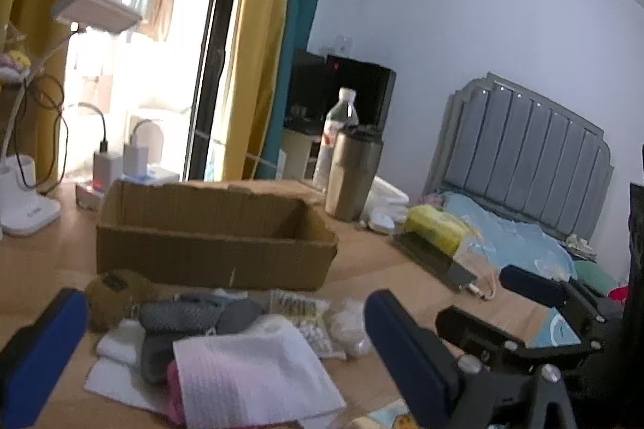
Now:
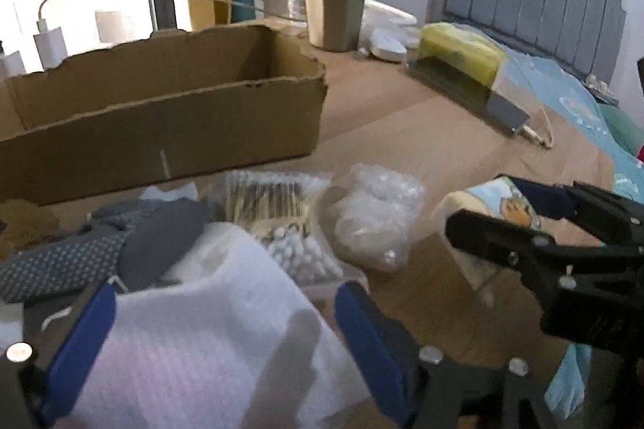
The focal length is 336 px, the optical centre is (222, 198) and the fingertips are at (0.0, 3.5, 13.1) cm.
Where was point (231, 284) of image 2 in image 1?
[284, 338]
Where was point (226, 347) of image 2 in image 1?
[277, 368]
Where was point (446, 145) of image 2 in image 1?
[407, 294]
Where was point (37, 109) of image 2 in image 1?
[133, 210]
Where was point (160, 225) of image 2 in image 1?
[238, 309]
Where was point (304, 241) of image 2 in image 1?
[315, 329]
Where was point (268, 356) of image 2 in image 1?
[296, 376]
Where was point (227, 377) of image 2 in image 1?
[277, 382]
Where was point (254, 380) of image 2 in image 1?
[289, 387]
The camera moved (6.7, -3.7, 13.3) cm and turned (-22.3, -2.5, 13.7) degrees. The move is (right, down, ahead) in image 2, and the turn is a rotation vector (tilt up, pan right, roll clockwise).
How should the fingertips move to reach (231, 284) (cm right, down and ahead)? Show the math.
In image 1: (284, 338)
Lens distortion: too large to triangulate
Depth by eye ≈ 12.4 cm
Right of the camera = (x − centre x) × depth / focal length = (231 − 222) × 12.4 / 336 = 0.3 cm
Down from the camera = (y − centre y) × depth / focal length = (284 − 198) × 12.4 / 336 = 3.2 cm
From the fingertips = (right, down, depth) − fingertips = (0.3, 3.2, 12.4) − (0.0, 3.5, 13.1) = (0.3, -0.3, -0.7) cm
Is that point where the fingertips would close? yes
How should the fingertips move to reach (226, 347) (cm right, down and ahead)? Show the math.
In image 1: (277, 368)
Lens distortion: too large to triangulate
Depth by eye ≈ 11.8 cm
Right of the camera ≈ 0.1 cm
Down from the camera ≈ 5.6 cm
From the fingertips = (right, down, depth) − fingertips = (0.1, 5.6, 11.8) − (0.0, 3.5, 13.1) = (0.1, 2.1, -1.3) cm
Is that point where the fingertips would close? maybe
